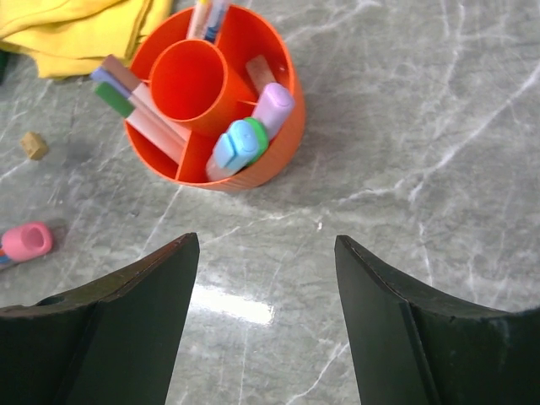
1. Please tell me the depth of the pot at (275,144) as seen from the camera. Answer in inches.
Roughly 10.2 inches.
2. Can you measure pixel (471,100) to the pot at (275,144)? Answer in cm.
~18.5 centimetres
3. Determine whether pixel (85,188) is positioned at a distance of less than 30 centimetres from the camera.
Nope.
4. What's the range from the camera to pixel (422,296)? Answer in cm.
It's 7.8 centimetres away.
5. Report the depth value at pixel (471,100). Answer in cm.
Roughly 29.4 centimetres from the viewpoint.
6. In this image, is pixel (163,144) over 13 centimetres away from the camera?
Yep.
